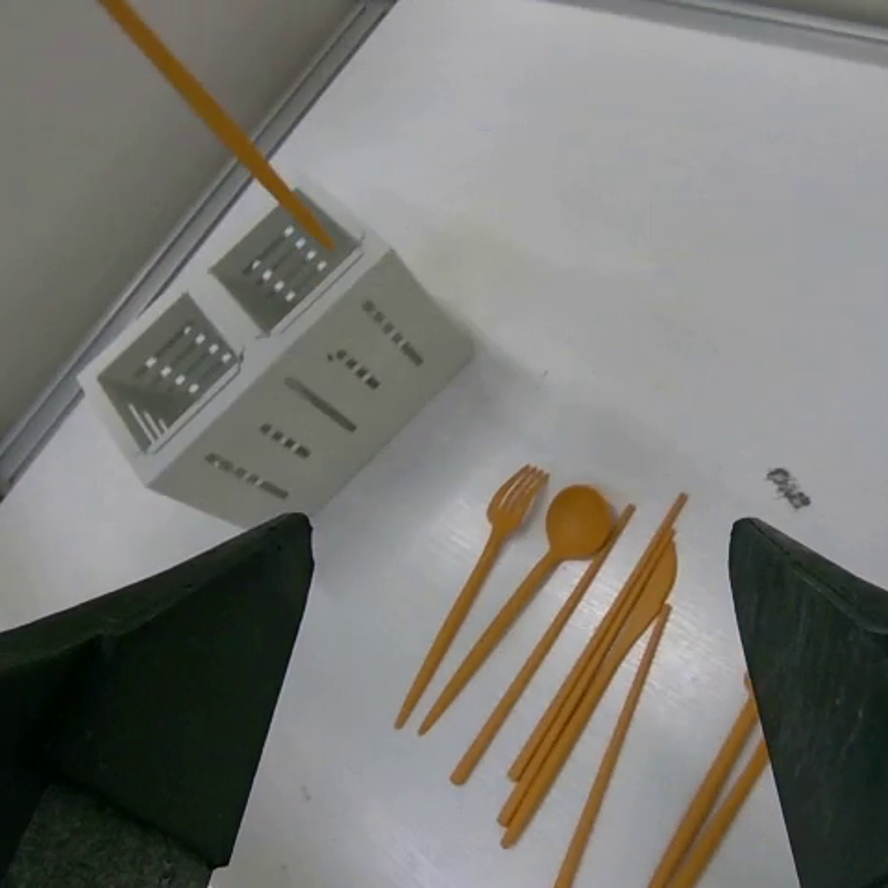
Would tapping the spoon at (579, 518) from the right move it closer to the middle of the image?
yes
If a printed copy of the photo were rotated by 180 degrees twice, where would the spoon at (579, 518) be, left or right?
right
